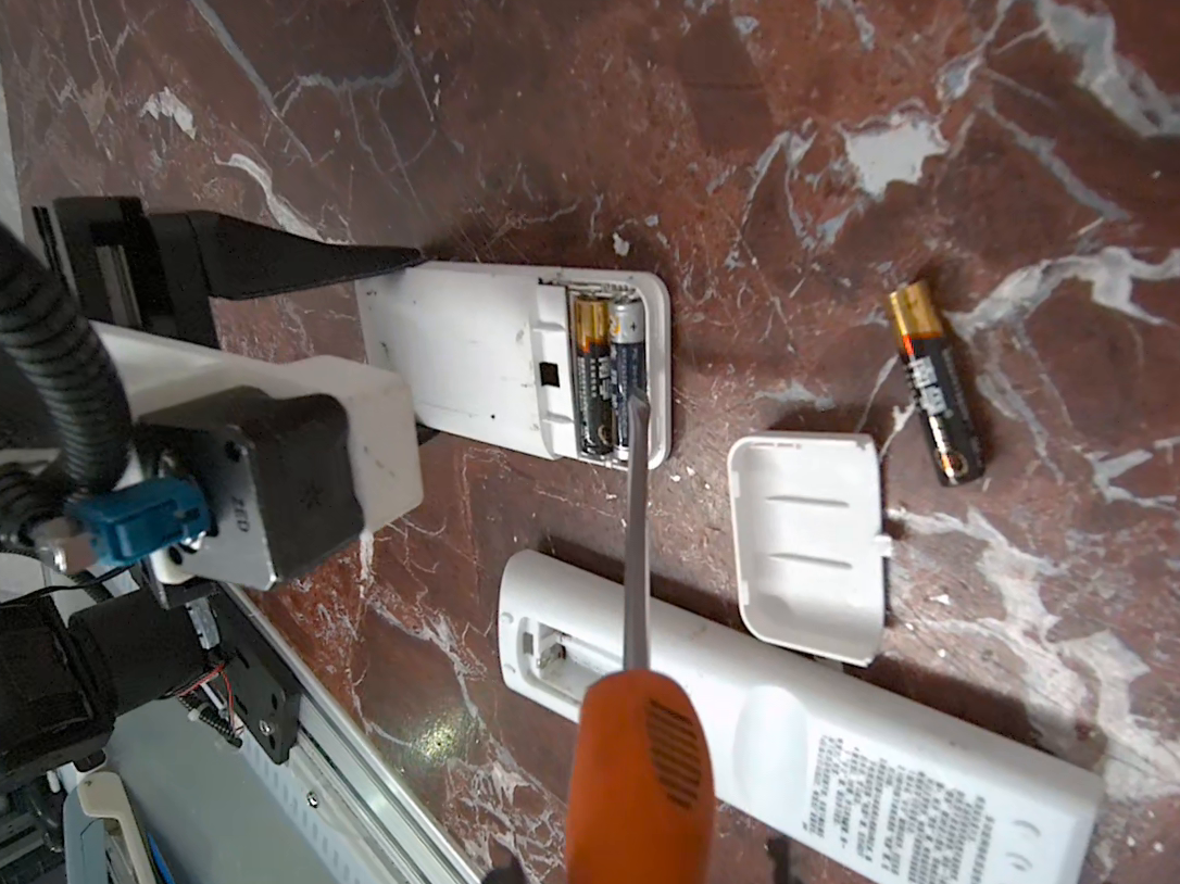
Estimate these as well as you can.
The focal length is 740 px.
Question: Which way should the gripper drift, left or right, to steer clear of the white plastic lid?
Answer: left

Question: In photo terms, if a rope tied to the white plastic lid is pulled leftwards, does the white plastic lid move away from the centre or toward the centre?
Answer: toward the centre

